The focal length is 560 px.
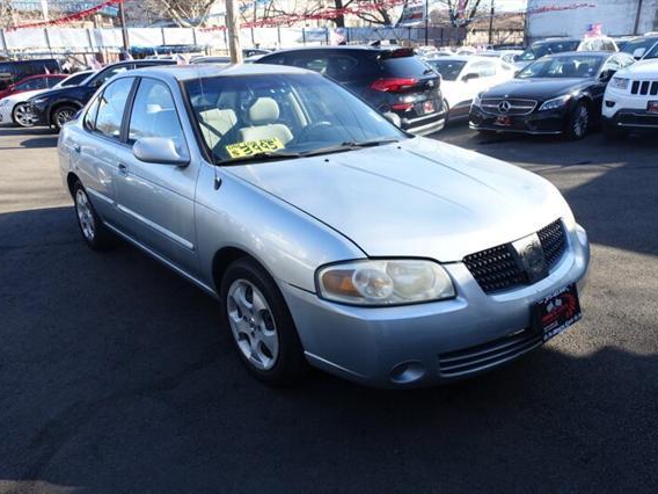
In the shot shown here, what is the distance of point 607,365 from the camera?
309cm

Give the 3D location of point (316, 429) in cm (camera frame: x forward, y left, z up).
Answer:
(270, 6, -88)

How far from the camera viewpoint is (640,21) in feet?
147

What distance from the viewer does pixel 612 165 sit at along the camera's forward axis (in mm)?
7623

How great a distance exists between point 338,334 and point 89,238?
3.66 metres

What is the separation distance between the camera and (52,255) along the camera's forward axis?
5.20 metres

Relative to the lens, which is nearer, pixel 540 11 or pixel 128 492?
pixel 128 492

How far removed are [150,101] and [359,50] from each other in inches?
210

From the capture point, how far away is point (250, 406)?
2.88 meters

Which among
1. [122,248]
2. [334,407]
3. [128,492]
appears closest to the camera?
[128,492]

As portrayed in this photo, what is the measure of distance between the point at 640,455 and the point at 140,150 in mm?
2934

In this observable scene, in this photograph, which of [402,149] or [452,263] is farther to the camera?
[402,149]

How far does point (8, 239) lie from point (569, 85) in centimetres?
861

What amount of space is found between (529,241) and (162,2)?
136 ft

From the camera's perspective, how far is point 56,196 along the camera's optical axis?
24.7ft

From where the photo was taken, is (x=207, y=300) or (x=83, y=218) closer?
(x=207, y=300)

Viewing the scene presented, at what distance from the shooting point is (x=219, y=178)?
3.07m

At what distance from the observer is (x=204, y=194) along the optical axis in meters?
3.12

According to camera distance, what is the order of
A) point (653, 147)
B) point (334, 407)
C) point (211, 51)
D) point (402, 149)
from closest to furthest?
point (334, 407)
point (402, 149)
point (653, 147)
point (211, 51)

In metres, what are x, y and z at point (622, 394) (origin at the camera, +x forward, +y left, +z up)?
(2.85, -1.47, -0.74)

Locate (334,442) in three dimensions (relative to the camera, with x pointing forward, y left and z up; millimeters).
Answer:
(2608, -24, -905)

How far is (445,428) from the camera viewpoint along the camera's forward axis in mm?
2676

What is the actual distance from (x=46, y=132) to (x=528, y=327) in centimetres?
1470
